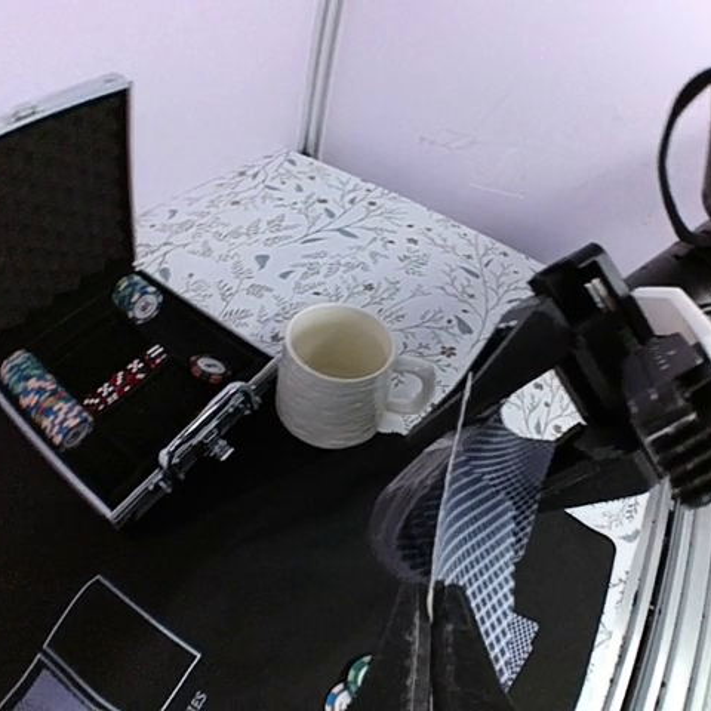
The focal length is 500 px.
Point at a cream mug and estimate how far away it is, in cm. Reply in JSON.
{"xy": [339, 362], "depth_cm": 43.4}
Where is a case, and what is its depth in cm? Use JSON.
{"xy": [46, 215], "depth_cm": 33.2}
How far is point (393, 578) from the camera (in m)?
0.35
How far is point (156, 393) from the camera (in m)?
0.40
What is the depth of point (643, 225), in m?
0.68
